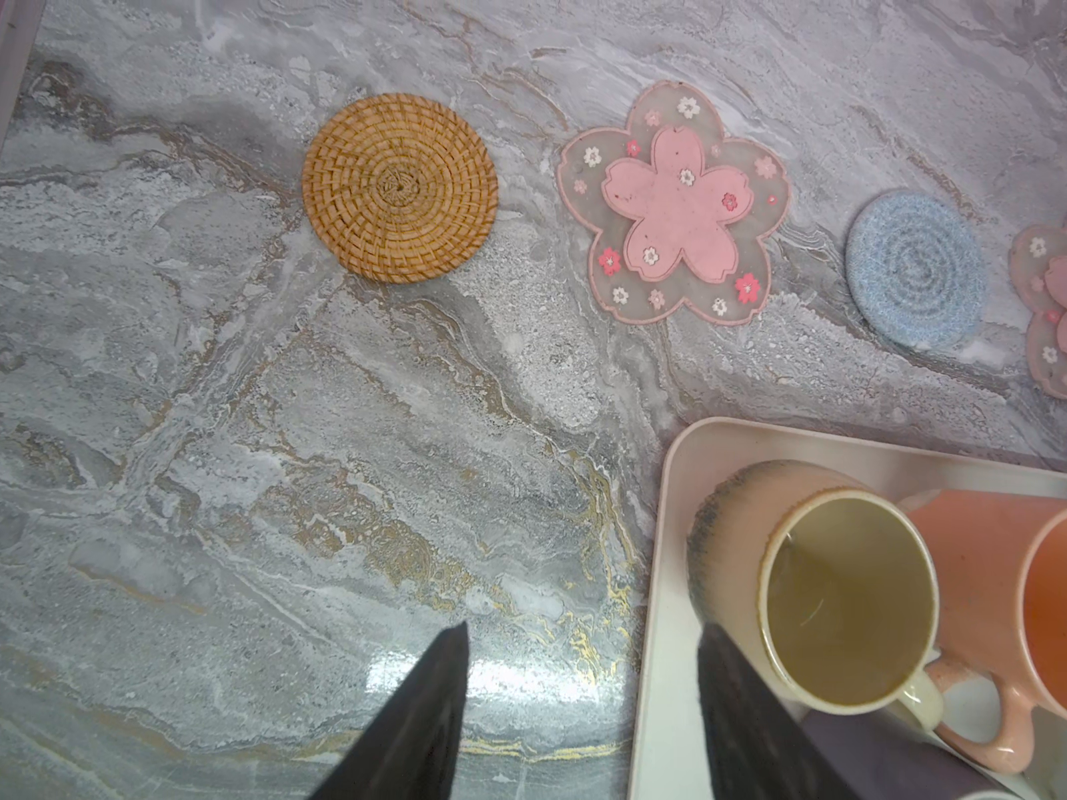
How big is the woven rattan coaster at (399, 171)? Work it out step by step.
Real span ≈ 10.7 cm
Edges: (361, 100), (438, 275)
Apparent span = √((438 − 361)² + (275 − 100)²) = 191 px
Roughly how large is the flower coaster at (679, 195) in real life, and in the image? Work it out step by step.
Real span ≈ 15.0 cm
Edges: (643, 93), (719, 323)
Apparent span = √((719 − 643)² + (323 − 93)²) = 242 px
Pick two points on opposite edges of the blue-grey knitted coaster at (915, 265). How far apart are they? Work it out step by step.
Real span ≈ 10.5 cm
Edges: (889, 192), (940, 347)
Apparent span = √((940 − 889)² + (347 − 192)²) = 163 px
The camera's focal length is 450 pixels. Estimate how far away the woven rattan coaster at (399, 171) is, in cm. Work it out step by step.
Distance = focal length × real span / apparent span = 450 × 10.7 / 191 = 25.2 cm
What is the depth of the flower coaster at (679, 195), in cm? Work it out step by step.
Distance = focal length × real span / apparent span = 450 × 15.0 / 242 = 27.9 cm
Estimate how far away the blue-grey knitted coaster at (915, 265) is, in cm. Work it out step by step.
Distance = focal length × real span / apparent span = 450 × 10.5 / 163 = 29.0 cm
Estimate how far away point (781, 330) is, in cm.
29.4
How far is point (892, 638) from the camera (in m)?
0.200
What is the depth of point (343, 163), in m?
0.257
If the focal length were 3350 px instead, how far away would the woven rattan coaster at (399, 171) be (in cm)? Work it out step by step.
Distance = focal length × real span / apparent span = 3350 × 10.7 / 191 = 187.7 cm
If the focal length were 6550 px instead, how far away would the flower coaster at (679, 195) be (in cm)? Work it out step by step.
Distance = focal length × real span / apparent span = 6550 × 15.0 / 242 = 406.0 cm
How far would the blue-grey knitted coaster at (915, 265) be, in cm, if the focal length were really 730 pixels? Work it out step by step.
Distance = focal length × real span / apparent span = 730 × 10.5 / 163 = 47.0 cm
